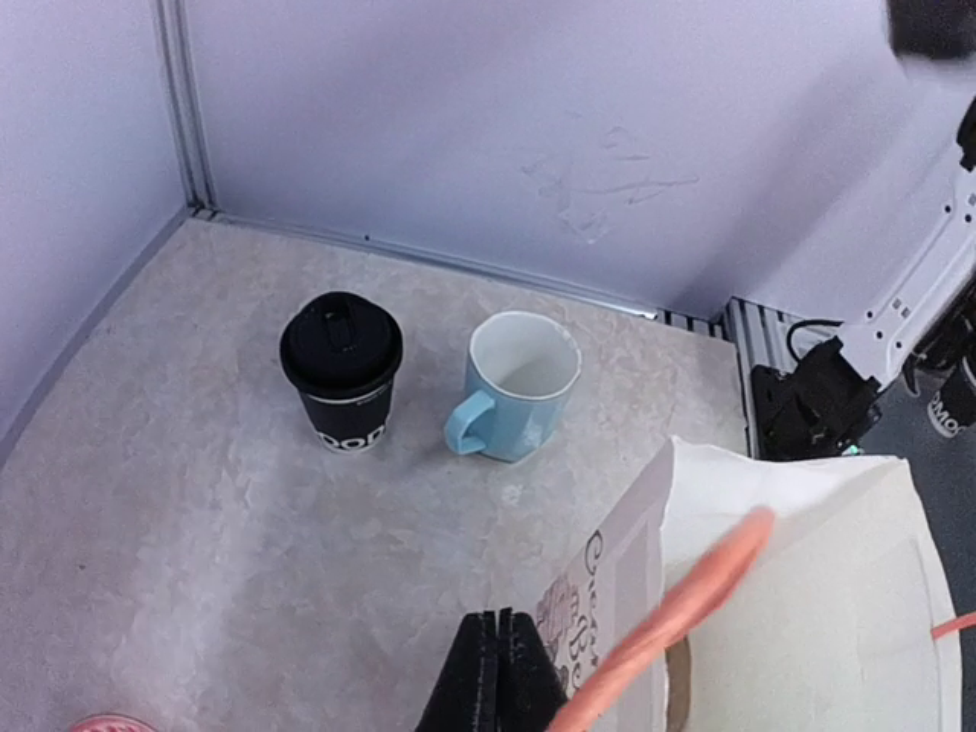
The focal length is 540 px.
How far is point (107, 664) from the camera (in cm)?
29.1
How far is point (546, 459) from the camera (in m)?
0.46
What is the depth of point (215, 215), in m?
0.65
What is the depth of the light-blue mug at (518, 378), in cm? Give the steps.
Actual span ≈ 12.2 cm
Endpoints: (495, 458), (537, 314)
Span in the image = √((537 - 495)² + (458 - 314)²) = 150 px
Depth = focal length × actual span / span in the image = 540 × 12.2 / 150 = 43.9 cm
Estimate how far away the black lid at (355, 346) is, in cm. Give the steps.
Actual span ≈ 8.6 cm
Endpoints: (281, 346), (401, 346)
Span in the image = 401 - 281 = 120 px
Depth = focal length × actual span / span in the image = 540 × 8.6 / 120 = 38.7 cm
